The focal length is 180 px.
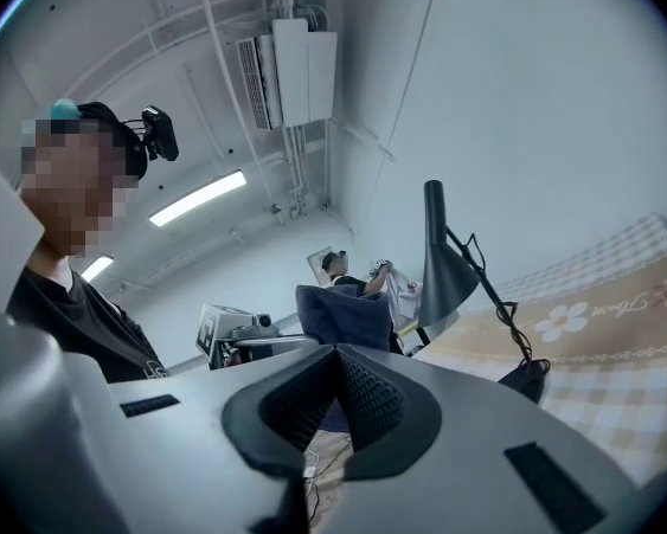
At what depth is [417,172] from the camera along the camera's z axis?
1241mm

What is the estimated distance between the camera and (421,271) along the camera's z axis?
1.784 meters

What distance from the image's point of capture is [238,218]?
2.820m

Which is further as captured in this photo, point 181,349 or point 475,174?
point 181,349

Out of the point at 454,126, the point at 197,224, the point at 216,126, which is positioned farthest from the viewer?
the point at 197,224

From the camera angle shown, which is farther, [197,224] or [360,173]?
[197,224]

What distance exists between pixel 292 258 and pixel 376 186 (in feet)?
6.127

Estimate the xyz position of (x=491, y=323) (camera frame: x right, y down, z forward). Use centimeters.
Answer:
(67.2, 25.3, 60.2)

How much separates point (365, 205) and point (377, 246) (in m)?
0.614

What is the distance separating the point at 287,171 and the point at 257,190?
21.67 inches

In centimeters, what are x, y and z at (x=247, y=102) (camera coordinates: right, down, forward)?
(-99.0, -183.8, 143.7)

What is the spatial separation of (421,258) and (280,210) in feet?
6.777

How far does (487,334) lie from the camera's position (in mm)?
553

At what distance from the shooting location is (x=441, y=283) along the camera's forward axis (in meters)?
0.303

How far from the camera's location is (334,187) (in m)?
2.932

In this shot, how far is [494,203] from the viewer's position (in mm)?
782

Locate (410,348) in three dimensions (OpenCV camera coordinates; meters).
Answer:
(1.135, 1.226, 2.420)

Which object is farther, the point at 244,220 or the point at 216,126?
the point at 244,220

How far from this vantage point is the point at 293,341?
164 millimetres

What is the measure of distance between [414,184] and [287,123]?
1.370 meters

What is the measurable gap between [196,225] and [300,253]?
1.817m

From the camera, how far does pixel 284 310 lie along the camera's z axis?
2.817 metres

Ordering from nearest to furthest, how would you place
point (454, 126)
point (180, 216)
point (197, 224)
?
1. point (454, 126)
2. point (180, 216)
3. point (197, 224)
